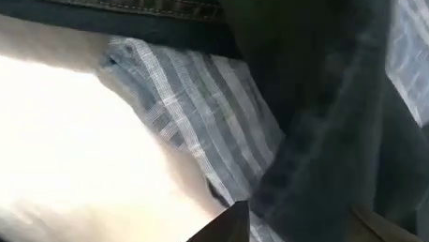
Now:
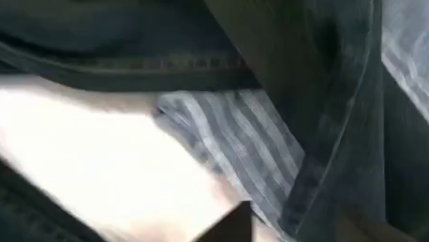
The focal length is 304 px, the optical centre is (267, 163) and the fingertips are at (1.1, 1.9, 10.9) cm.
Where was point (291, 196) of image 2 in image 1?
[269, 170]
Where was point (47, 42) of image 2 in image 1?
out of view
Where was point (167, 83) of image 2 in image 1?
[123, 25]
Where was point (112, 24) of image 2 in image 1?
out of view
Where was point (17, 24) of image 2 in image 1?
out of view
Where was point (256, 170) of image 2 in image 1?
[223, 141]
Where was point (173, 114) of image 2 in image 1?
[125, 65]
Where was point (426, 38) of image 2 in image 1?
[396, 34]
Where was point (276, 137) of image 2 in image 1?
[247, 106]
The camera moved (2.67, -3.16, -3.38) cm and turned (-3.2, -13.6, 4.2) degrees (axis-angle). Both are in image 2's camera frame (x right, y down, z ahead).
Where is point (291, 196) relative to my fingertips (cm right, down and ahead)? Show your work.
Same point in image 1: (269, 170)
Lens distortion: small
With the camera's turn undone = (269, 170) rotated by (3.2, 13.6, -4.2) degrees = (343, 150)
Disparity in x = 343 - 291 = 52 px
Pixels from centre = 343 - 267 = 76 px
Depth = (focal length * move right - pixels from centre * move ahead) / disparity = (304 * 2.67 - 76 * (-3.38)) / 52 = (811.68 - (-256.88)) / 52 = 1068.56 / 52 = 20.5 cm
Right of the camera = (x - centre x) * depth / focal length = (291 - 267) * 20.5 / 304 = 1.6 cm
Down from the camera = (y - centre y) * depth / focal length = (196 - 163) * 20.5 / 304 = 2.2 cm
Offset = (right, down, depth) - fingertips = (1.6, 2.2, 20.5) - (1.1, 1.9, 10.9) = (0.5, 0.3, 9.6) cm
If I closed now, would that point be between the fingertips? no
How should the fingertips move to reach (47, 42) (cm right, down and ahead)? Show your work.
Same point in image 1: out of view, so can't triangulate
Depth by eye ≈ 20.4 cm
Right of the camera ≈ -15.0 cm
Down from the camera ≈ -8.2 cm
Offset = (right, down, depth) - fingertips = (-15.0, -8.2, 20.4) - (1.1, 1.9, 10.9) = (-16.1, -10.1, 9.5) cm
If I closed now, would that point be between the fingertips? no
